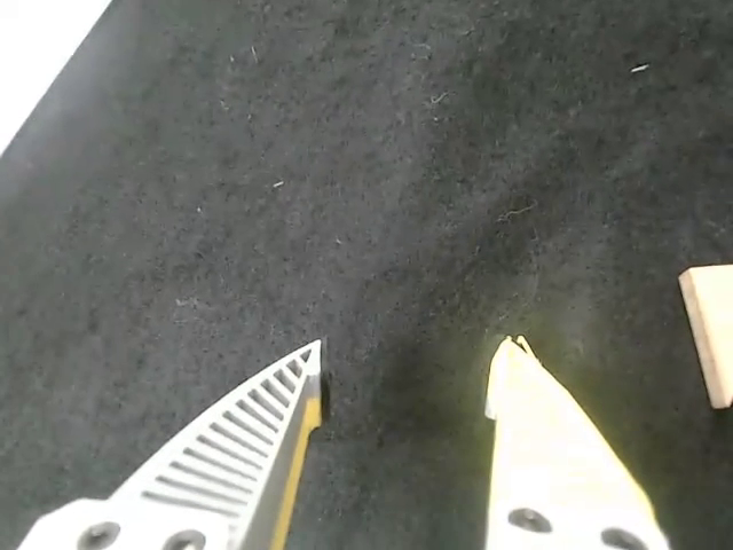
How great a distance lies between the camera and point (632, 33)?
156 mm

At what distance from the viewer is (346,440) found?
14.3 centimetres

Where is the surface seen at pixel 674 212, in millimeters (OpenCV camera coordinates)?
(87, -15, 143)

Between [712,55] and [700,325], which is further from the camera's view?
[712,55]

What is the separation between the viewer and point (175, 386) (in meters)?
0.150

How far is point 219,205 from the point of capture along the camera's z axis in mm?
161

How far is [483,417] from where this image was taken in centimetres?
13.9

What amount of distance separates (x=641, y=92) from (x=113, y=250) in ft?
0.541

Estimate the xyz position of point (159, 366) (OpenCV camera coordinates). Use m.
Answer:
(-0.057, 0.028, 0.152)

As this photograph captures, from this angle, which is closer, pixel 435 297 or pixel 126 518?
pixel 126 518

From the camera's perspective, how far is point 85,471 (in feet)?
0.487

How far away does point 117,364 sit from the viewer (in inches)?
6.08

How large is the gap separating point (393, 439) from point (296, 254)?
0.059 metres

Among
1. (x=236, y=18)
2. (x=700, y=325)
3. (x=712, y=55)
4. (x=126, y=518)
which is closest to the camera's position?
(x=126, y=518)

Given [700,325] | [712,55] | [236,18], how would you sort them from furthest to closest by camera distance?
[236,18]
[712,55]
[700,325]

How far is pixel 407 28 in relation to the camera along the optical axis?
0.544ft

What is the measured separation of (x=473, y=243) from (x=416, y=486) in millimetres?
68

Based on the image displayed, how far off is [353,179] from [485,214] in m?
0.040

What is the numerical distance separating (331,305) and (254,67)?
0.083 metres

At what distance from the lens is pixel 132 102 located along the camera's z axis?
17.4 cm

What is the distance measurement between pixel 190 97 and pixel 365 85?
58mm

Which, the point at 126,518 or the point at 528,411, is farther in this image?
the point at 528,411

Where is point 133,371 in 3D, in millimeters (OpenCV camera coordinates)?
(-65, 30, 153)
